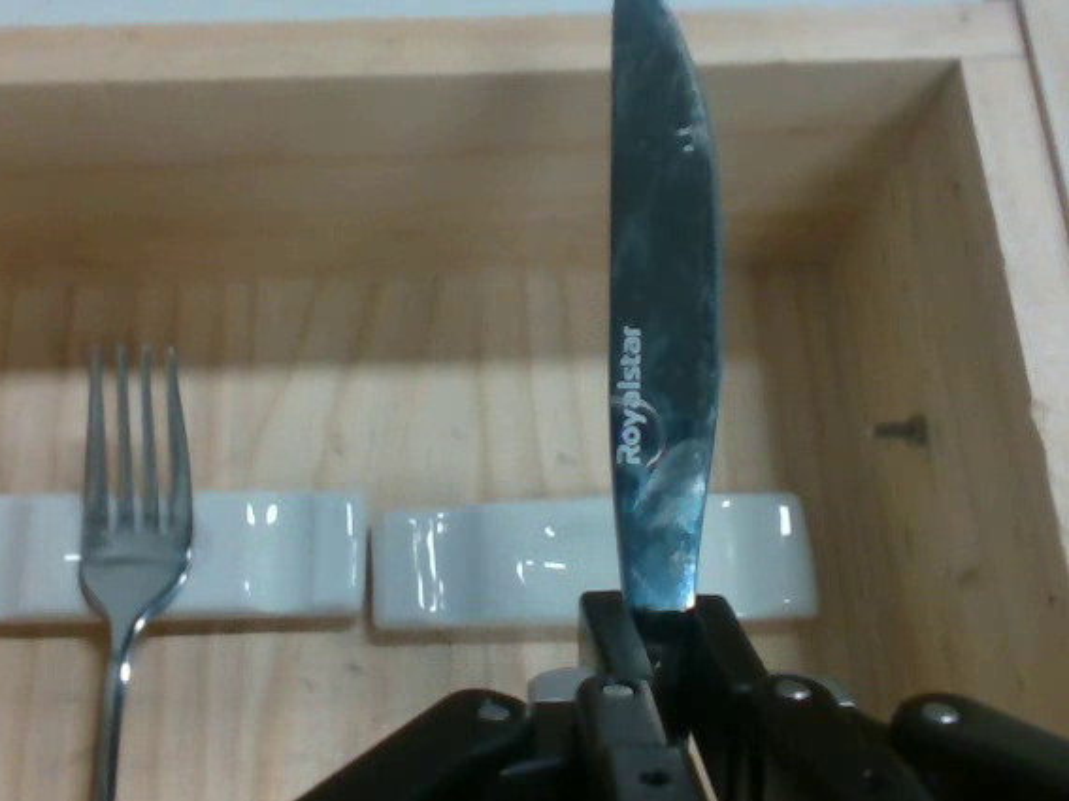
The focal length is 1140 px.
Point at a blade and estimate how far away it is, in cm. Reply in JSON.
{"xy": [664, 357], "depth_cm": 17.5}
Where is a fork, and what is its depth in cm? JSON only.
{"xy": [136, 541], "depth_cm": 29.7}
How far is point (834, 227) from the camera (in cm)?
31.9
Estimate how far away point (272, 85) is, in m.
0.259
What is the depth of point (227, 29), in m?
0.260
